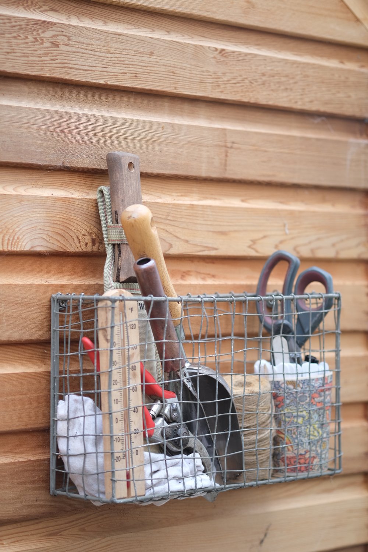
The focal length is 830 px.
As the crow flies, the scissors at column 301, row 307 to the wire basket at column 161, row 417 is 8.5 inches.
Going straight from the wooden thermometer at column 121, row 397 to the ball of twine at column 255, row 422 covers 6.1 inches.
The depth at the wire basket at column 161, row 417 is 30.7 inches.
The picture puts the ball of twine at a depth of 32.6 inches.
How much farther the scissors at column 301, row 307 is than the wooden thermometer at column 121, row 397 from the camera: 6.0 inches.
